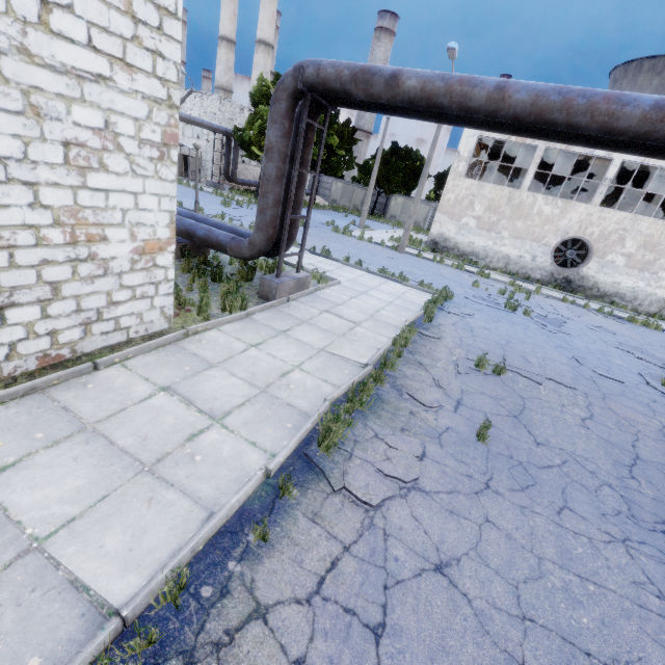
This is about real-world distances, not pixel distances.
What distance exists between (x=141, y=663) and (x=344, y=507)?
2.06 metres

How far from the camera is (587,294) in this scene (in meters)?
21.6

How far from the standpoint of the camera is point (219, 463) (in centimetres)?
387

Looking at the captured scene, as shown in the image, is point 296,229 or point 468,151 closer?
point 296,229

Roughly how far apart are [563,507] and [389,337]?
16.0ft

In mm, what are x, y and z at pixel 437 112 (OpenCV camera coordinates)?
(2186, -4554, 6891)

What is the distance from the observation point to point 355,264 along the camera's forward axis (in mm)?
15078

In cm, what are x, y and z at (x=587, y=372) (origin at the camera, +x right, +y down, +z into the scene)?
(722, 113, 941)

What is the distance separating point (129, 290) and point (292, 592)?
4.86 m

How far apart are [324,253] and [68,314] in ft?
38.7

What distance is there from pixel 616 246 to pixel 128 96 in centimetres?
2575

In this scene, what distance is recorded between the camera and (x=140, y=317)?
5766 mm

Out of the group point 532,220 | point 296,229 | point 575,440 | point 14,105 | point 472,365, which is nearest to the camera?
point 14,105

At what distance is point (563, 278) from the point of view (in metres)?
22.0

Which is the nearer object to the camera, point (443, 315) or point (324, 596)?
point (324, 596)

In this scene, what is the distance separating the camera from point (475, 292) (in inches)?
624

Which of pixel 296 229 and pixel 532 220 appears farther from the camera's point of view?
pixel 532 220

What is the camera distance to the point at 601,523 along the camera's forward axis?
14.3 ft

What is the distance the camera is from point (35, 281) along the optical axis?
4.21 metres

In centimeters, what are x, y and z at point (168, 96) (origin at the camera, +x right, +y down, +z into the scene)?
(-236, -341, 480)

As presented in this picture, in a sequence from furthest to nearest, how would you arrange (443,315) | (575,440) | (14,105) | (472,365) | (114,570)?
(443,315) → (472,365) → (575,440) → (14,105) → (114,570)

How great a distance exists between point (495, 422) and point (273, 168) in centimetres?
716

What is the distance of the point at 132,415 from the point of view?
13.9ft
